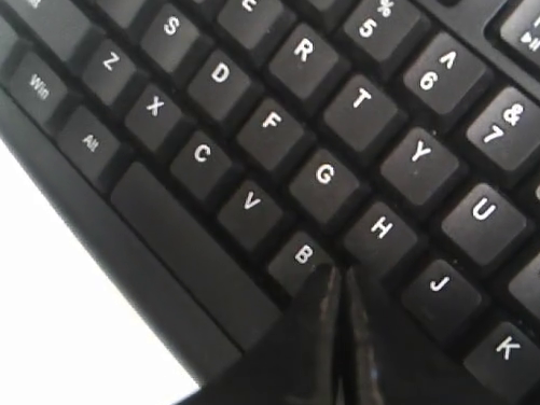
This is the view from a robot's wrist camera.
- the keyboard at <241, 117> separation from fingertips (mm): 60
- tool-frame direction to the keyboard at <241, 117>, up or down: up
